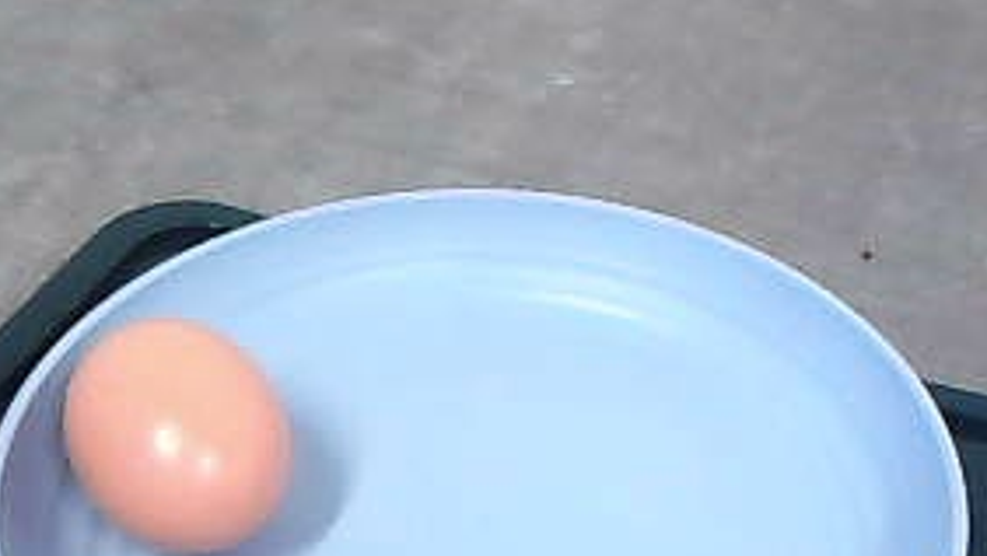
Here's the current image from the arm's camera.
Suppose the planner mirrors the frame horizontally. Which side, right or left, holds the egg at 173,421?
right
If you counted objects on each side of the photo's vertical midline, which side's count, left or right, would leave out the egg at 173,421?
right
